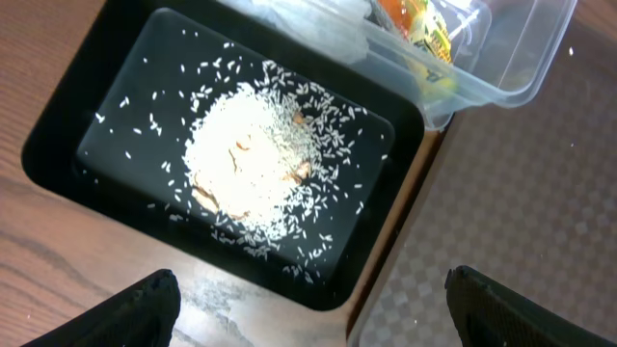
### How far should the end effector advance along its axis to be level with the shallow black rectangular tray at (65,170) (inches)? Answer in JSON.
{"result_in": 6.4}

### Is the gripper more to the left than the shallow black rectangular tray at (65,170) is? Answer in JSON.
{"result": false}

